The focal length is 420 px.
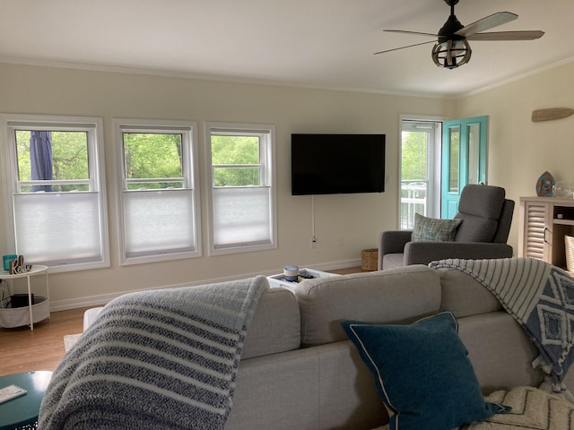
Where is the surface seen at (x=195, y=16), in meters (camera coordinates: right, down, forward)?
(-0.67, -1.45, 3.05)

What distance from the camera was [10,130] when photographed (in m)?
3.66

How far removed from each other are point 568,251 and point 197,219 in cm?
392

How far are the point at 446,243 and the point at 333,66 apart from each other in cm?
224

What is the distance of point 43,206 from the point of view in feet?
12.5

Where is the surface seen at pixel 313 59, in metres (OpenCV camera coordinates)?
(0.26, -1.56, 4.18)

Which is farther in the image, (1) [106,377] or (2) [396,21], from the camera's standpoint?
(2) [396,21]

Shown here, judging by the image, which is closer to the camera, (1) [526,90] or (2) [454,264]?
(2) [454,264]

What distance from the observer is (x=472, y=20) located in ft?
11.6

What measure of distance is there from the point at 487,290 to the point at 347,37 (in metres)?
2.76

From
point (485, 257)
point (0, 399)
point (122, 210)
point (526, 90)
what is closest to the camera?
point (0, 399)

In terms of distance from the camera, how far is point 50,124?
3781 mm

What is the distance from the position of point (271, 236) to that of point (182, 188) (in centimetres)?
121

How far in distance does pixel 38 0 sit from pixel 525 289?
3.22 metres

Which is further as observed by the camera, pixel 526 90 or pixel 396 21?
pixel 526 90

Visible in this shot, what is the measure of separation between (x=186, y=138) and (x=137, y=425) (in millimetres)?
3699

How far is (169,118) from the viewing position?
13.9ft

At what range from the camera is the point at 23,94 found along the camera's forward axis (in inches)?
143

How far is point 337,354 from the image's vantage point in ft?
4.40

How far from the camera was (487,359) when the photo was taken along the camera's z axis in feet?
5.18

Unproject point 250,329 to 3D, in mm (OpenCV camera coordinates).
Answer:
(-110, 348, 1270)

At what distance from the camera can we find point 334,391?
1.35 m

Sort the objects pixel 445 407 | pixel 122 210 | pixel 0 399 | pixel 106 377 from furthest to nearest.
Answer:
pixel 122 210, pixel 0 399, pixel 445 407, pixel 106 377
